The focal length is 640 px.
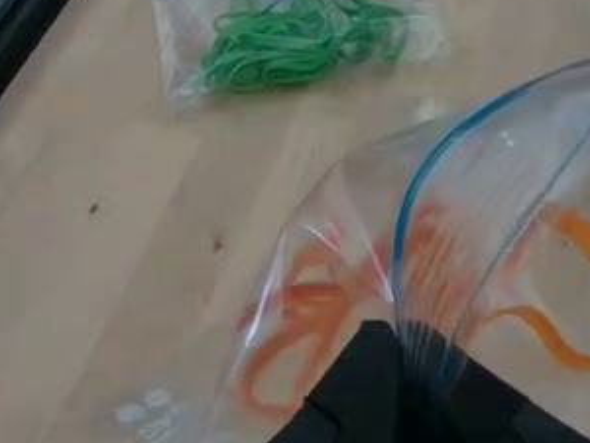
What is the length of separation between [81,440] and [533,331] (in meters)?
0.210

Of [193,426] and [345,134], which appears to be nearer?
[193,426]

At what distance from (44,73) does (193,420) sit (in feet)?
0.750

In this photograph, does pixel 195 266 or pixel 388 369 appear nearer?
pixel 388 369

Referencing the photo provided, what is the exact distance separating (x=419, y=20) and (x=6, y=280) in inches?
10.74

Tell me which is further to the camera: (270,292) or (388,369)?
(270,292)

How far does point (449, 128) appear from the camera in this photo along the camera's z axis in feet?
1.131

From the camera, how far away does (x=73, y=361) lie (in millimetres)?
310

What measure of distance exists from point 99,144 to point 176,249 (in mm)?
82

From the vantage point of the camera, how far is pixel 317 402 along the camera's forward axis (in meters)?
0.074

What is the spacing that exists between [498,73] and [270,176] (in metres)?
0.145

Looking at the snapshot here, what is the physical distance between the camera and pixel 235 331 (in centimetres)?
30.8

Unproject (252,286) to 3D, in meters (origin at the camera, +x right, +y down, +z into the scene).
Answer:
(-0.020, 0.032, 0.318)

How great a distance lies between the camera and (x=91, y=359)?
1.014 ft

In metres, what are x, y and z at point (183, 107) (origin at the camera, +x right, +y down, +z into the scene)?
(-0.063, -0.065, 0.371)

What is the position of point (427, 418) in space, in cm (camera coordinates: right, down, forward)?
(1.7, 2.5, 8.0)

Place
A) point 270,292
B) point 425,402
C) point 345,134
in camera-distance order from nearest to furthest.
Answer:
1. point 425,402
2. point 270,292
3. point 345,134

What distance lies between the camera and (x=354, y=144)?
0.349 metres

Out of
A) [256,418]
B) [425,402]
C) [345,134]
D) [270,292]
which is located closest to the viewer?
[425,402]

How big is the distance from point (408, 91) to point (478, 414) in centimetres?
31.1

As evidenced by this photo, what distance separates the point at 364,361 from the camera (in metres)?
0.086

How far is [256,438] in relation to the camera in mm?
285

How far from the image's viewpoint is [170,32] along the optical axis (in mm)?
390
